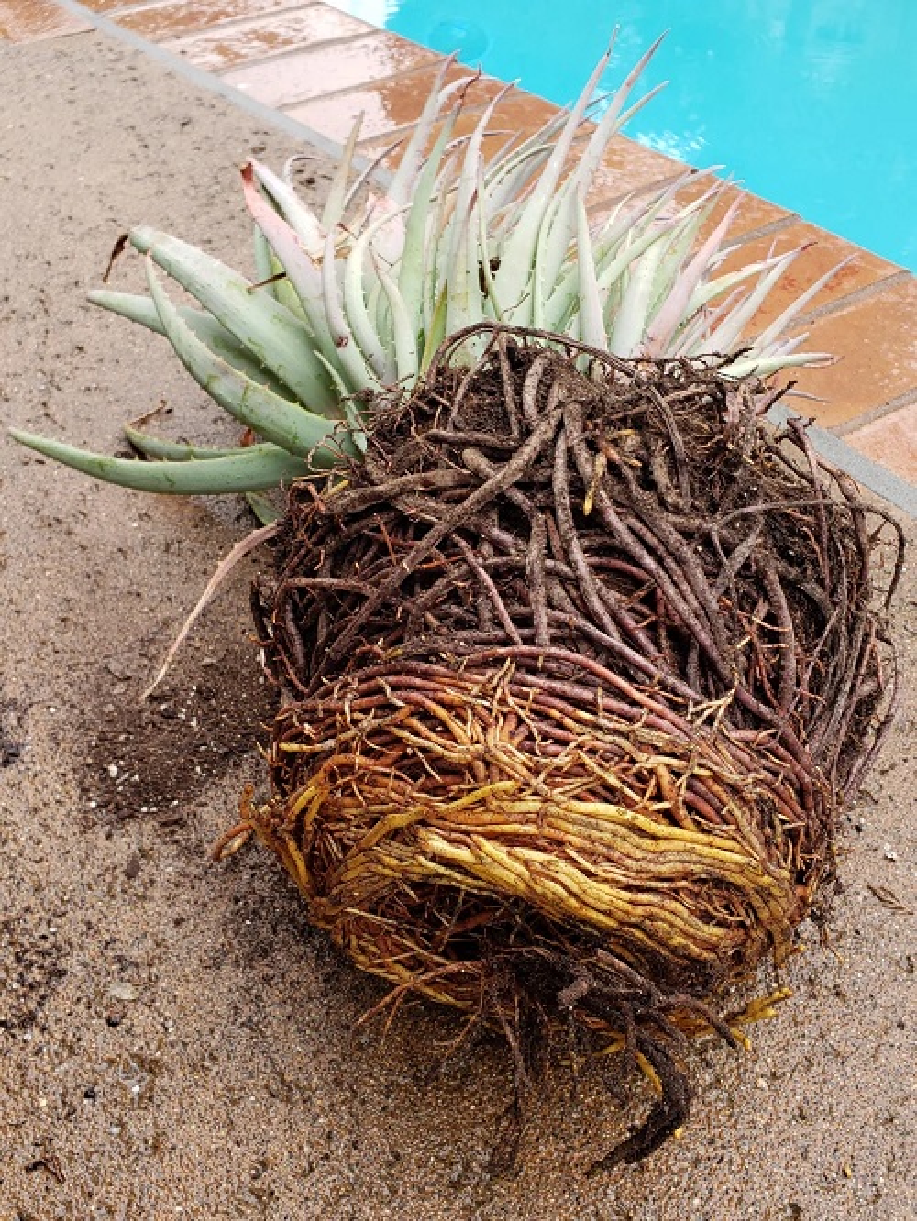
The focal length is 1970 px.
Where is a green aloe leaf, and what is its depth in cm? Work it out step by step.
Pixel: (175, 473)
Edge pixels: (10, 433), (307, 473)
Apparent size = √((307 − 10)² + (473 − 433)²) = 300 px
Actual size ≈ 16.5 cm
Depth = focal length × actual size / apparent size = 1970 × 16.5 / 300 = 108.3 cm
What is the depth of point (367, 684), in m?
0.87
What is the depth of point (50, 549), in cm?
122.4
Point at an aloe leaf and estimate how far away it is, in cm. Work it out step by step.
Pixel: (541, 198)
Edge pixels: (501, 297), (609, 48)
Apparent size = √((609 − 501)² + (297 − 48)²) = 271 px
Actual size ≈ 14.4 cm
Depth = focal length × actual size / apparent size = 1970 × 14.4 / 271 = 104.7 cm
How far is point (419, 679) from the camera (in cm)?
86.0
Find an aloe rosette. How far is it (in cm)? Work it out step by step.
Pixel: (430, 288)
Edge pixels: (17, 431), (798, 250)
Apparent size = √((798 − 17)² + (431 − 250)²) = 802 px
Actual size ≈ 43.4 cm
Depth = focal length × actual size / apparent size = 1970 × 43.4 / 802 = 106.6 cm
